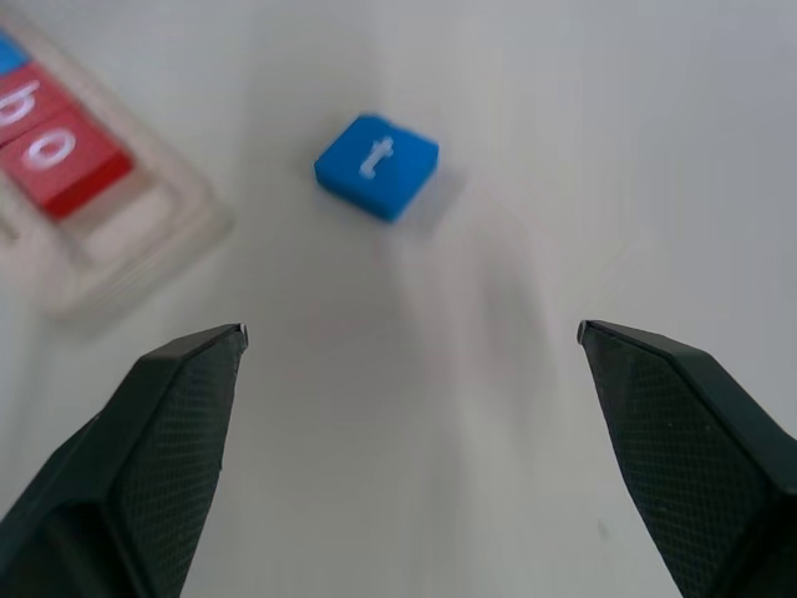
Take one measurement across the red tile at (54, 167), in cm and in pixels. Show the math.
True size ≈ 3.1 cm
Edges: (24, 190), (104, 132)
Size in the image = sqrt((104 - 24)^2 + (190 - 132)^2) = 99 px
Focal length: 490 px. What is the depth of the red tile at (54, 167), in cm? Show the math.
Distance = focal length * true size / size in the image = 490 * 3.1 / 99 = 15.3 cm
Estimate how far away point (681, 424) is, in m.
0.069
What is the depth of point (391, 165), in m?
0.163
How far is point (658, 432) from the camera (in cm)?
7.5
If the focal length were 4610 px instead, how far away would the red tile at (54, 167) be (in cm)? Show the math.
Distance = focal length * true size / size in the image = 4610 * 3.1 / 99 = 144.4 cm
